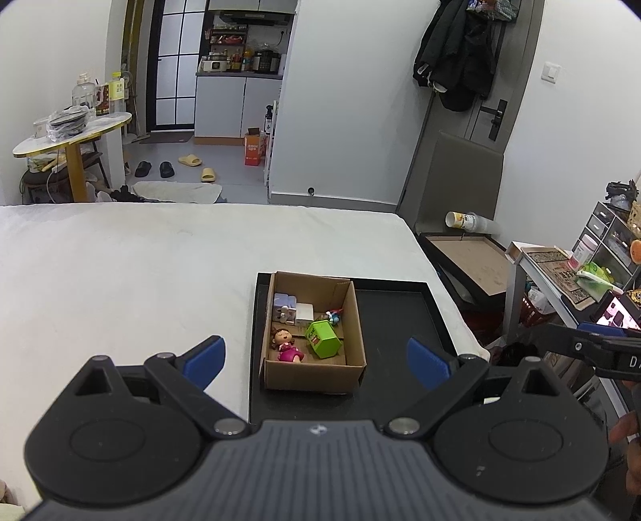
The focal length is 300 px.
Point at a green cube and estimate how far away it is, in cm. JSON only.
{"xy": [321, 335], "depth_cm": 50.4}
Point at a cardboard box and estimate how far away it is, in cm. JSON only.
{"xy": [337, 375], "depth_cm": 42.4}
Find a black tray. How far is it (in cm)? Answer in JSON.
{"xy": [397, 311], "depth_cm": 66.8}
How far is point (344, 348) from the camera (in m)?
0.548
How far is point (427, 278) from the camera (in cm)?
78.6
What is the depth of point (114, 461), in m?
0.040
